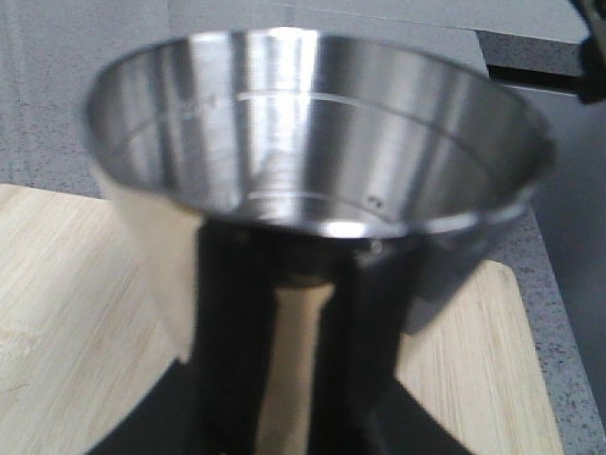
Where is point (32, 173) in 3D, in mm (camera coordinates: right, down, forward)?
(-166, -33, 363)

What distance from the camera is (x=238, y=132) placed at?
119 millimetres

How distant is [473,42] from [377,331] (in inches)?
26.03

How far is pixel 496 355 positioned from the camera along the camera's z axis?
0.262 meters

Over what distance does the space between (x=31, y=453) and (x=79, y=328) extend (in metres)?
0.055

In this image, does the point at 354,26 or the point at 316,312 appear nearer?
the point at 316,312

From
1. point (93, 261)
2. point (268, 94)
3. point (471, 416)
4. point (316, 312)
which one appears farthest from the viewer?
point (93, 261)

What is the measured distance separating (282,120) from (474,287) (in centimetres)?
20.2

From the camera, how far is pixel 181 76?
10.8 cm

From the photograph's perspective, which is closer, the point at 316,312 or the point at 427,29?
the point at 316,312

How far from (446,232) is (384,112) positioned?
2.29 inches

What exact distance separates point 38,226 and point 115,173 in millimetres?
248

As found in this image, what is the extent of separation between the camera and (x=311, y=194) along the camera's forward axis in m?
0.129

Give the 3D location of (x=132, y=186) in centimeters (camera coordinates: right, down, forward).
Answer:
(-2.0, -0.5, 6.8)

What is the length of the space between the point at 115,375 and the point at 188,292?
18.1 cm

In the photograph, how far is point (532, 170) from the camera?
9.4 cm

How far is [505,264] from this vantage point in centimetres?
34.0

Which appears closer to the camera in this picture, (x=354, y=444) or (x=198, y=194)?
(x=354, y=444)

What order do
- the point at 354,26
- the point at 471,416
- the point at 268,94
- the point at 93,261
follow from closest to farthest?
1. the point at 268,94
2. the point at 471,416
3. the point at 93,261
4. the point at 354,26

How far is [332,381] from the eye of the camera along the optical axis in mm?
69

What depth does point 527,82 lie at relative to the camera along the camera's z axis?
28.92 inches

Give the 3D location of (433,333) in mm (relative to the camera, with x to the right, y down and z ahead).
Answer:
(56, 46, 268)

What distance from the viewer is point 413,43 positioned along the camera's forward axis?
2.105 feet
